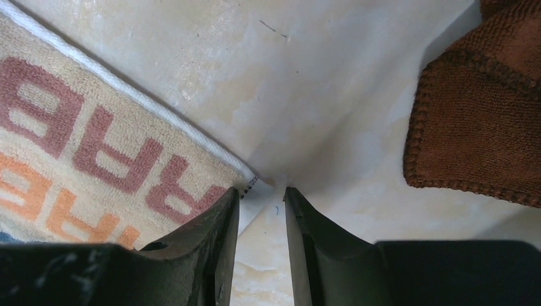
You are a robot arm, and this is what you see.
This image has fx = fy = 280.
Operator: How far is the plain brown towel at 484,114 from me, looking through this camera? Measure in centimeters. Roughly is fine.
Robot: It's roughly 12 centimeters from the lens.
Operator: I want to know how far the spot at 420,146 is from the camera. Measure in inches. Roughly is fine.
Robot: The depth is 5 inches.
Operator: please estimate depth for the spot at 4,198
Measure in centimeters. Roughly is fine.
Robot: Estimated at 17 centimeters.
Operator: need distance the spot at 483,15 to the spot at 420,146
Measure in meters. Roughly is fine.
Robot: It comes to 0.06 meters.
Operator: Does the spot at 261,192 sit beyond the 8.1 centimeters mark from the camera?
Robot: Yep
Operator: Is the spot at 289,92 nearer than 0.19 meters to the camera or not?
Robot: Yep
